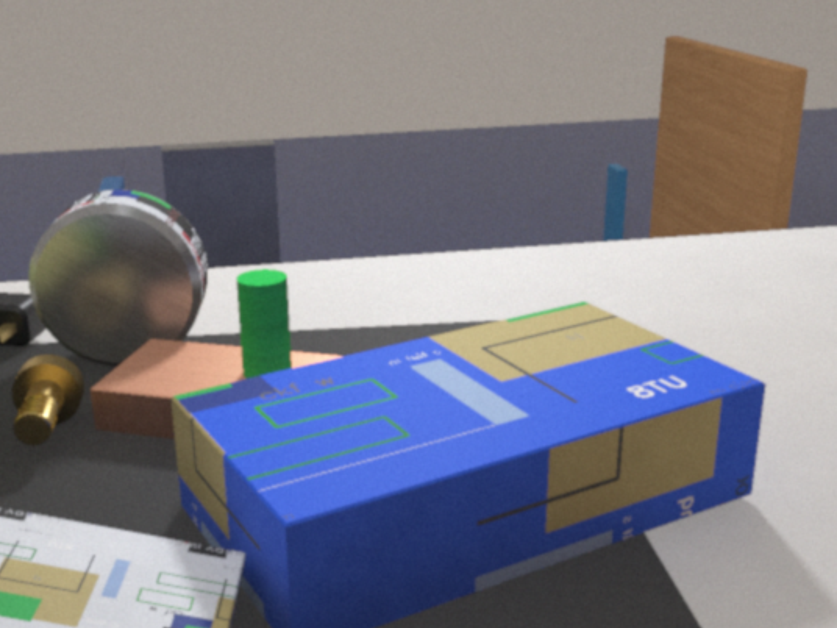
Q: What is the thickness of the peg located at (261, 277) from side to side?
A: About 2 cm.
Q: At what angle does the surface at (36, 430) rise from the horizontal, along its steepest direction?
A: About 90 deg.
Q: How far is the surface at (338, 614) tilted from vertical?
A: About 0 deg.
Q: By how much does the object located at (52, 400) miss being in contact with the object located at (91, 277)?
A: About 5 cm.
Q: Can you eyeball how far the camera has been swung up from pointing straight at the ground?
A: About 69 deg.
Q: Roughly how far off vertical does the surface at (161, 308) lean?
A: About 0 deg.
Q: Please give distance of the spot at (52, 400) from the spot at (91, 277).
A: About 8 cm.
